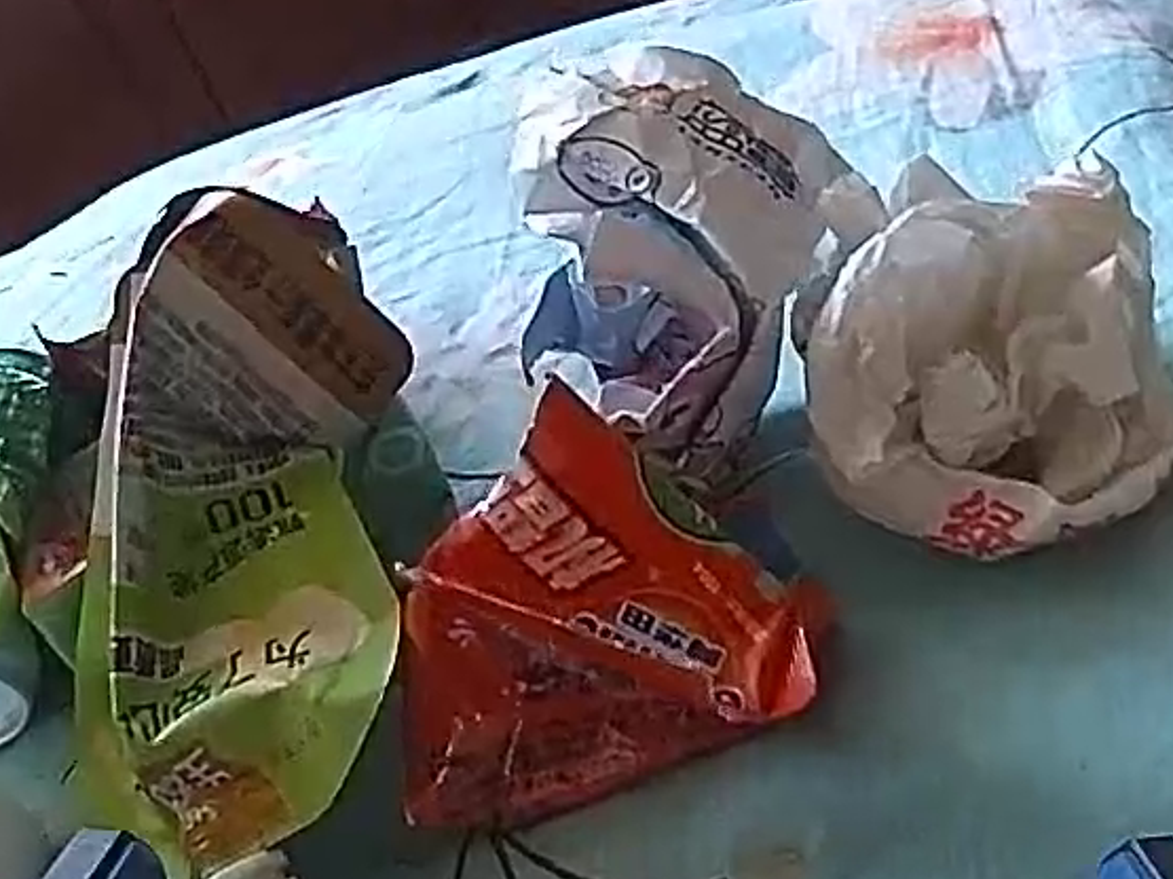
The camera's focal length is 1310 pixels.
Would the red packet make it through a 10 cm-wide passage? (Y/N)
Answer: Y
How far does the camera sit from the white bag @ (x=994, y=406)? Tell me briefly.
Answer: About 17.8 cm from the camera.
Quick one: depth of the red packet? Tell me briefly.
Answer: It's about 17.9 cm away.
